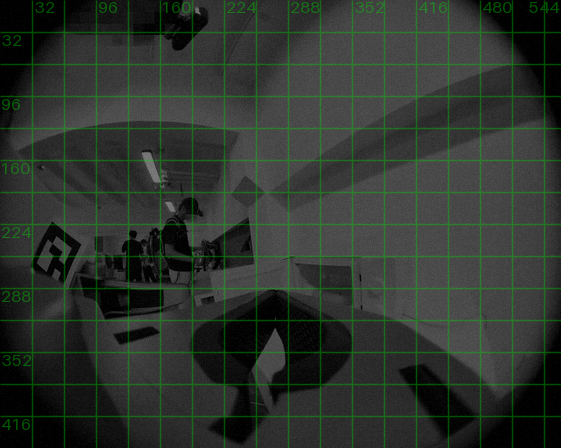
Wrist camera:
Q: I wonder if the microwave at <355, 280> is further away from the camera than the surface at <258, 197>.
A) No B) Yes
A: A
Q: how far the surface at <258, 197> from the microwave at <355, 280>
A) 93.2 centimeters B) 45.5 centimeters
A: A
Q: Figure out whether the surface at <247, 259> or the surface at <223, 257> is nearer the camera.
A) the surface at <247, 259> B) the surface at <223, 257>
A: A
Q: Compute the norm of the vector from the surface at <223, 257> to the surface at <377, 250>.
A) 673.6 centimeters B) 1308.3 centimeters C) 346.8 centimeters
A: C
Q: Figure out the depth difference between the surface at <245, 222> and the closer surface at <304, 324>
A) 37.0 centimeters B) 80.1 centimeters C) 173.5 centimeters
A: C
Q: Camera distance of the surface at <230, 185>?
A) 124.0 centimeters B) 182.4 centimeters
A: A
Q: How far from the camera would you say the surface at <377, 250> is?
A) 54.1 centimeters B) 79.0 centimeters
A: A
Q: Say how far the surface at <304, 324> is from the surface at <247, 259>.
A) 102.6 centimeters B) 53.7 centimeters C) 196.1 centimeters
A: C
